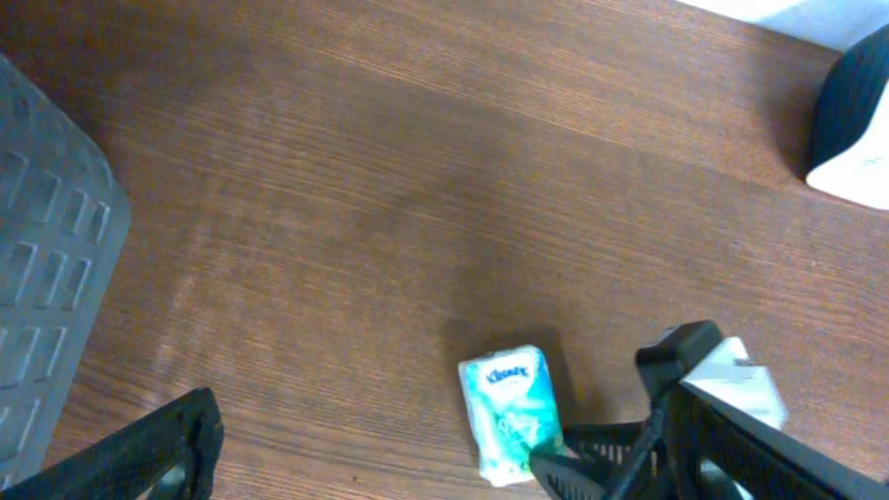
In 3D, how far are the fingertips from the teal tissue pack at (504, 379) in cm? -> ~19.3 centimeters
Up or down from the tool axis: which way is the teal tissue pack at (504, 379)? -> down
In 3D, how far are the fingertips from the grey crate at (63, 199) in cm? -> ~22.5 centimeters
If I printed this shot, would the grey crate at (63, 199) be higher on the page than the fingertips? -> yes
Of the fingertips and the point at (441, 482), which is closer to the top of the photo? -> the fingertips
